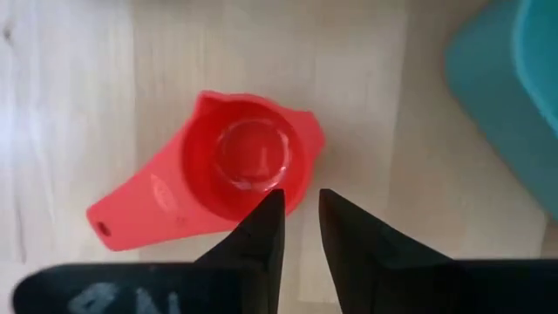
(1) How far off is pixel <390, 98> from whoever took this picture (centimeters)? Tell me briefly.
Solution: In this image, the depth of pixel <390, 98> is roughly 14.8 centimeters.
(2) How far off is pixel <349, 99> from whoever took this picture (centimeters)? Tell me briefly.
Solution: In this image, the depth of pixel <349, 99> is roughly 14.8 centimeters.
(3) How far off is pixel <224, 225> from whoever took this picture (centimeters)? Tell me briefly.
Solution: In this image, the depth of pixel <224, 225> is roughly 12.1 centimeters.
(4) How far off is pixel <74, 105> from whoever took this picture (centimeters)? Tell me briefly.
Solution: In this image, the depth of pixel <74, 105> is roughly 14.7 centimeters.
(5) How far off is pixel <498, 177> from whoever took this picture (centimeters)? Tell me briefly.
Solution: In this image, the depth of pixel <498, 177> is roughly 15.4 centimeters.
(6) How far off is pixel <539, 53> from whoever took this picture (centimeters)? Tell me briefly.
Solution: In this image, the depth of pixel <539, 53> is roughly 14.3 centimeters.
